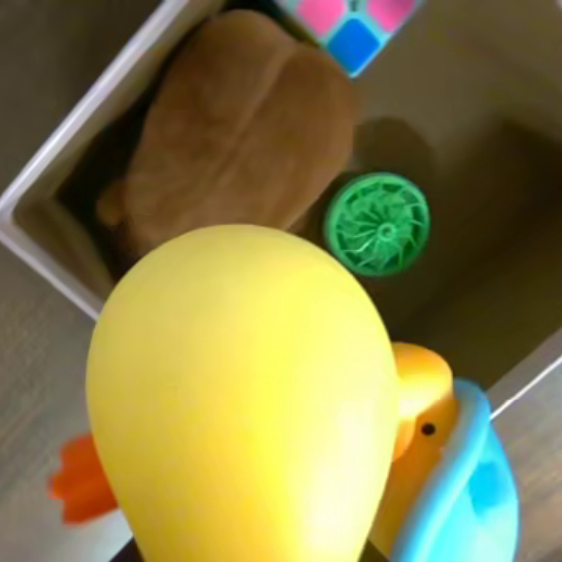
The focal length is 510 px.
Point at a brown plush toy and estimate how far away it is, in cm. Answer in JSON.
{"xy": [241, 156], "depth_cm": 16.4}
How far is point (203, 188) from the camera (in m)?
0.17
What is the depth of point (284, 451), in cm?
6.7
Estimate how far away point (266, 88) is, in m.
0.16
